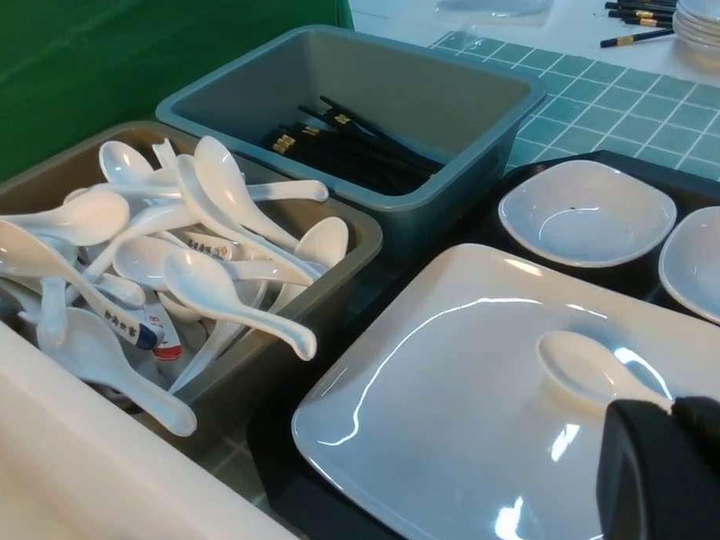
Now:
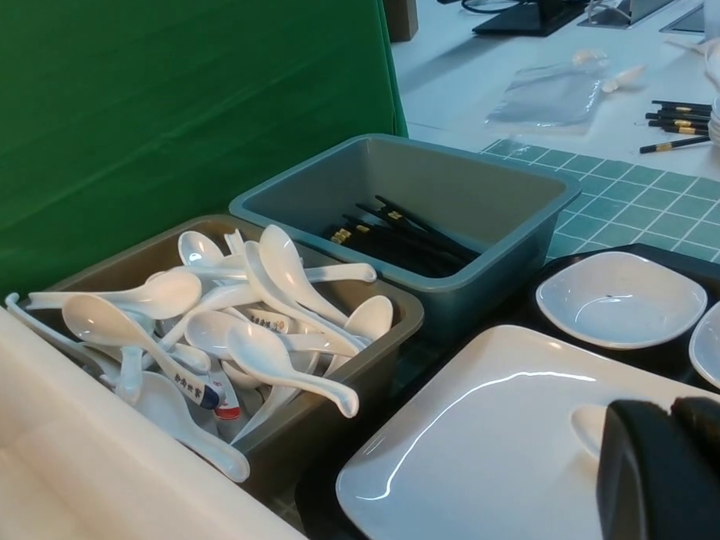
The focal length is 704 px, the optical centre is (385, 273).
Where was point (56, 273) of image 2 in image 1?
out of view
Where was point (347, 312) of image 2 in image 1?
[297, 235]
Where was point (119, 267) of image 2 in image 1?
[33, 184]
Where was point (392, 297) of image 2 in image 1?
[347, 218]
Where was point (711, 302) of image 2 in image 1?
[680, 215]
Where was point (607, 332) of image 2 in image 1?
[572, 249]
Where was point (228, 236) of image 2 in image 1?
[156, 146]
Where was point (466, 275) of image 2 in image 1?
[427, 192]
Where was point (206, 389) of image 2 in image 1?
[142, 328]
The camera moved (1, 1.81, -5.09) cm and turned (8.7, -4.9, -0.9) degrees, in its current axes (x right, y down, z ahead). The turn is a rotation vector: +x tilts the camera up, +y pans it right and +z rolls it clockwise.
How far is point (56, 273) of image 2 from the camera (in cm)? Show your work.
Same point in image 1: out of view, so can't triangulate
Depth by eye ≈ 64.1 cm
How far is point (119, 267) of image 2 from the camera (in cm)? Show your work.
Same point in image 1: (33, 184)
Lens distortion: small
With the camera's turn undone = (33, 184) rotated by (-8.7, 4.9, 0.9) degrees = (108, 288)
Shift in y = 288 − 267 = 21 px
Pixels from centre = 288 − 273 = 15 px
Depth = (focal length × move down − pixels from centre × move ahead) / shift = (704 × 1.81 − 15 × (-5.09)) / 21 = (1274.24 − (-76.35)) / 21 = 1350.59 / 21 = 64.3 cm
